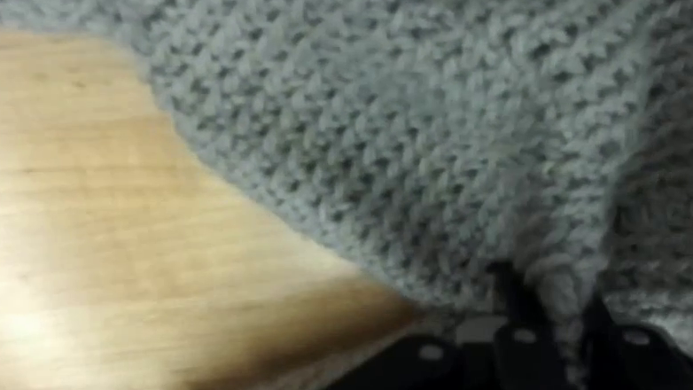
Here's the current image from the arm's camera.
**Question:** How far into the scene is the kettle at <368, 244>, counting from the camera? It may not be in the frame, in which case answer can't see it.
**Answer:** can't see it

